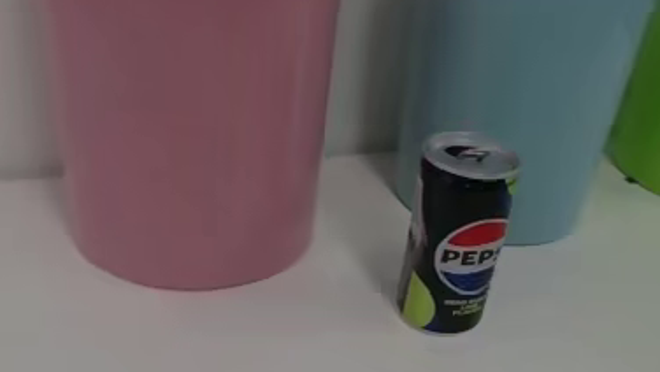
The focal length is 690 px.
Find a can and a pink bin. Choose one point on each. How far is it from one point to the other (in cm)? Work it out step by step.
Can: at (462, 204), depth ≈ 34.6 cm
Pink bin: at (193, 20), depth ≈ 31.2 cm
Difference across the image ≈ 14.9 cm
Depth difference = 34.6 - 31.2 = 3.4 cm
Distance = sqrt(difference across the image^2 + depth difference^2) = sqrt(14.9^2 + 3.4^2) = 15.3 cm
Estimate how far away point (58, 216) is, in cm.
44.2
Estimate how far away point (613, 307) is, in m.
0.436
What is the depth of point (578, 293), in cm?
44.5
